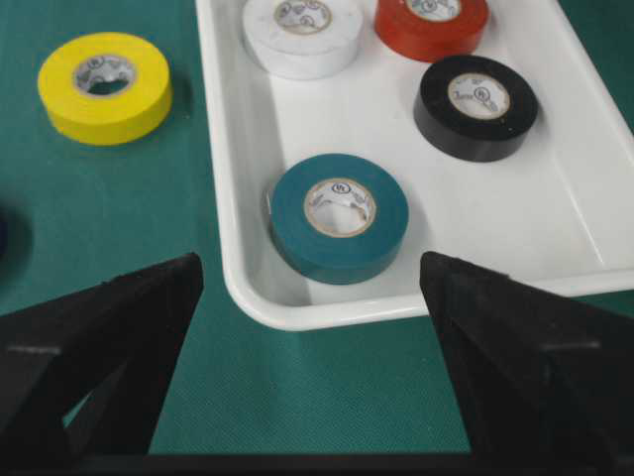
For a 0.1 m opening, is the teal roll at (333,253) narrow enough? True or false?
=> true
How wide does the yellow tape at (115,118) measure?
=> 0.07 m
How much is the width of the black roll at (470,138)?
=> 0.07 m
Which one is more in the foreground, the white roll at (298,39) or the teal roll at (333,253)?
=> the teal roll
